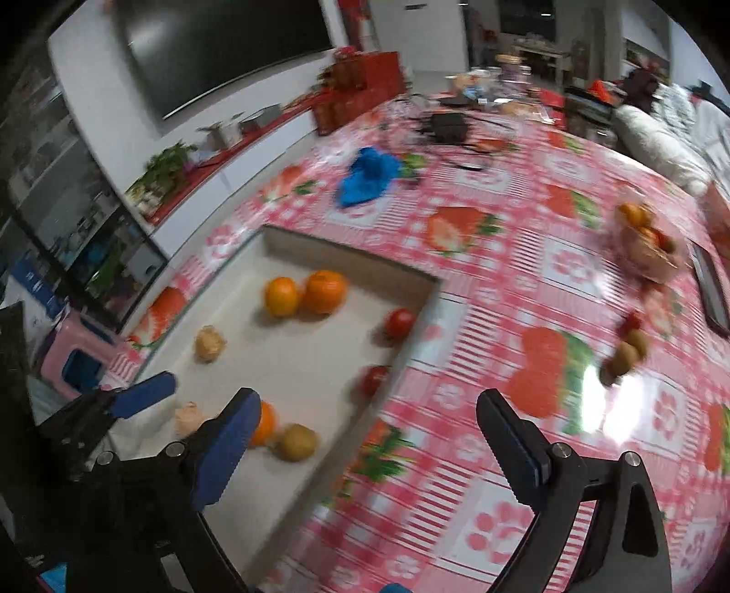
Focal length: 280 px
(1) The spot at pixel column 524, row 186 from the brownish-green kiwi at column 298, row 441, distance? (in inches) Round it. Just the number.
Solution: 15
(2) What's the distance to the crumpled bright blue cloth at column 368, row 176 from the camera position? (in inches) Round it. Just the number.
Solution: 13
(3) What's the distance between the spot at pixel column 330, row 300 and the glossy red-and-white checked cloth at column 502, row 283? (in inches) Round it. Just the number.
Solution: 6
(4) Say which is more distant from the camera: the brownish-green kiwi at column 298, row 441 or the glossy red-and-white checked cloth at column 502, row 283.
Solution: glossy red-and-white checked cloth
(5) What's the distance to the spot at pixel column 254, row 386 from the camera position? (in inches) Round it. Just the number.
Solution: 8
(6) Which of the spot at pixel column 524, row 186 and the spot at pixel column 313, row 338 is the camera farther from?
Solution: spot at pixel column 524, row 186
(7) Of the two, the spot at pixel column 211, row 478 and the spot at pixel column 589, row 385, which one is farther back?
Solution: spot at pixel column 589, row 385
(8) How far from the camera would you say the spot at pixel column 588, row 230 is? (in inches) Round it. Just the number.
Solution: 10
